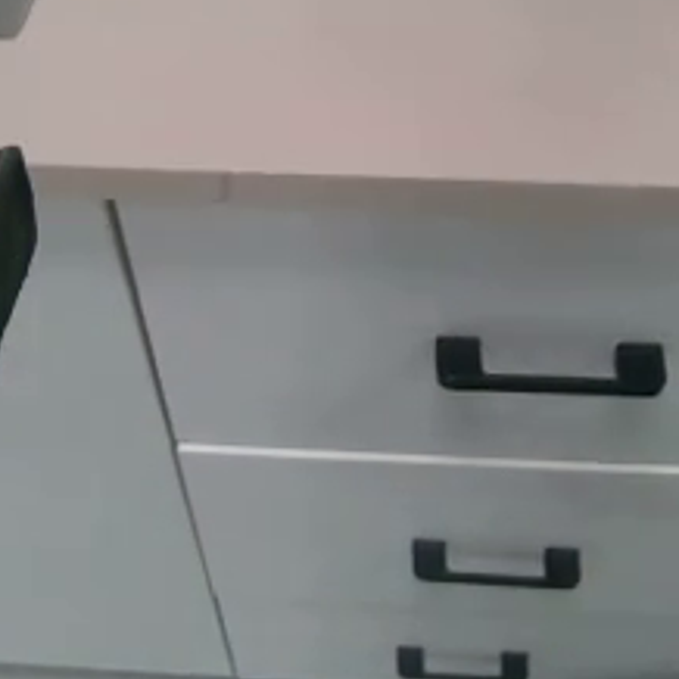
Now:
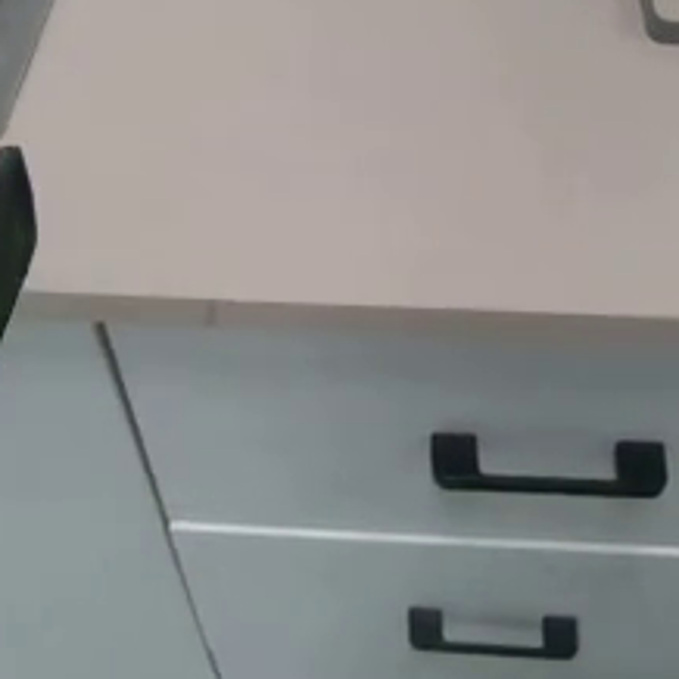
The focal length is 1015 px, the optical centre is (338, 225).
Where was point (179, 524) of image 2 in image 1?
[187, 446]
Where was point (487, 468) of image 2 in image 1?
[490, 369]
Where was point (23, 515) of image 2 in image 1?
[34, 437]
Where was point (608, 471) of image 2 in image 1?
[609, 372]
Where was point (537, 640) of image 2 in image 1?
[539, 570]
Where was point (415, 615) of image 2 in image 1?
[419, 547]
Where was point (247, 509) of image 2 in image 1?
[254, 426]
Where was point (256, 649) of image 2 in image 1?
[262, 593]
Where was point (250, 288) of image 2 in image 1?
[260, 165]
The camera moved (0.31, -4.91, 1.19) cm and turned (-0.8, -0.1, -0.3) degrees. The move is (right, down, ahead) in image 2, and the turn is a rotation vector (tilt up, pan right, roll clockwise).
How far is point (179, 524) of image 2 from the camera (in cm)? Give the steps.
In image 1: (187, 446)
Lens distortion: small
Without the rotation = (187, 446) rotated by (0.8, 0.1, 0.3) degrees = (188, 430)
Disparity in y = 430 - 524 = -94 px
Pixels from centre = 430 - 225 = 205 px
Depth = (focal length * move down - pixels from centre * move ahead) / disparity = (1015 * (-4.91) - 205 * 1.19) / (-94) = (-4983.65 - 243.95) / (-94) = -5227.6 / (-94) = 55.6 cm
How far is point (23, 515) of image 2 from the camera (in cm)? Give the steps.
In image 1: (34, 437)
Lens distortion: small
Without the rotation = (34, 437) rotated by (0.8, 0.1, 0.3) degrees = (36, 421)
Disparity in y = 421 - 515 = -94 px
Pixels from centre = 421 - 225 = 196 px
Depth = (focal length * move down - pixels from centre * move ahead) / disparity = (1015 * (-4.91) - 196 * 1.19) / (-94) = (-4983.65 - 233.24) / (-94) = -5216.89 / (-94) = 55.5 cm
